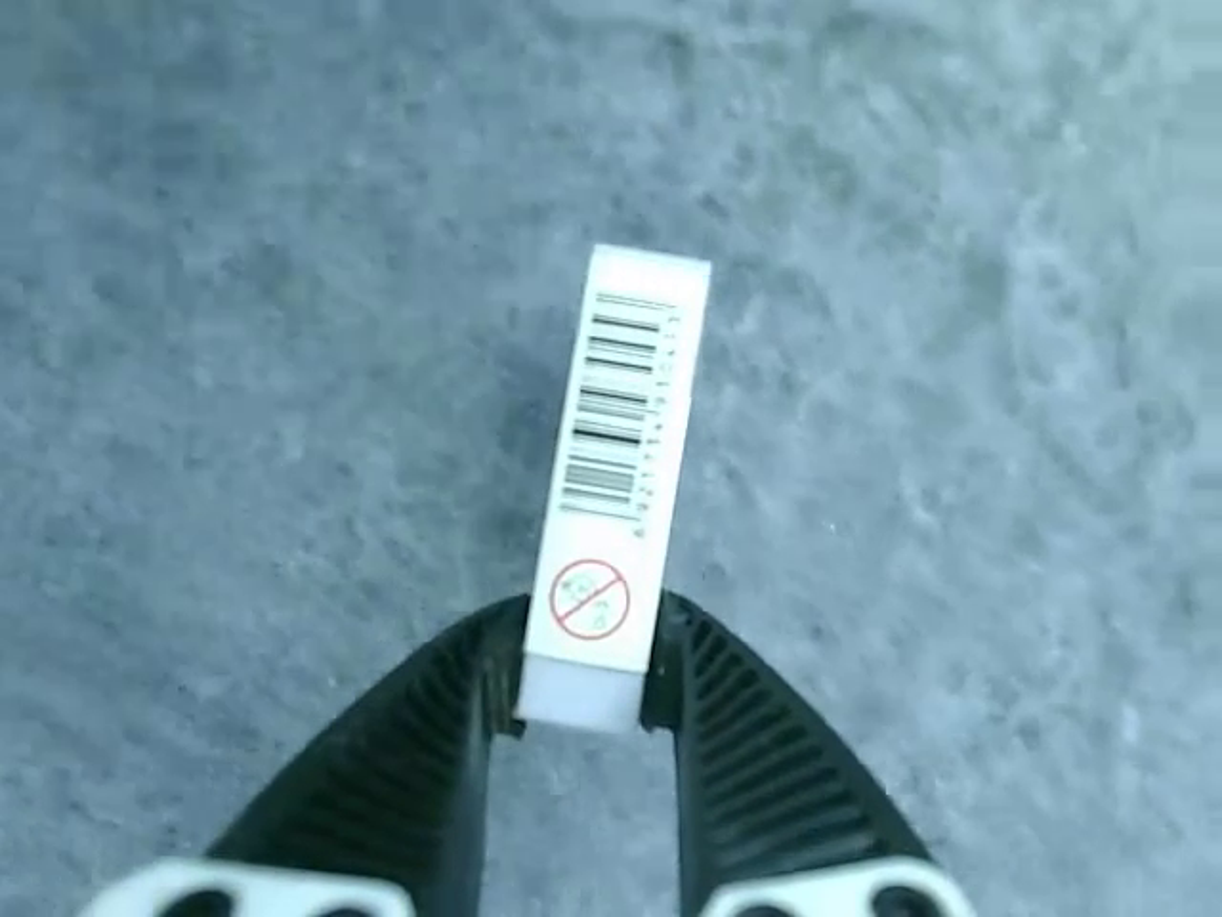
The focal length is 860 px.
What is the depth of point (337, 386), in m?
0.144
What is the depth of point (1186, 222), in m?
0.144
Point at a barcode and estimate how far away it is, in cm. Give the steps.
Position in the image: (613, 419)
Edge pixels: (598, 514), (631, 298)
Size in the image = √((631 − 598)² + (514 − 298)²) = 219 px
True size ≈ 2.9 cm
Depth = focal length × true size / size in the image = 860 × 2.9 / 219 = 11.4 cm
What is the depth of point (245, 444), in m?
0.145
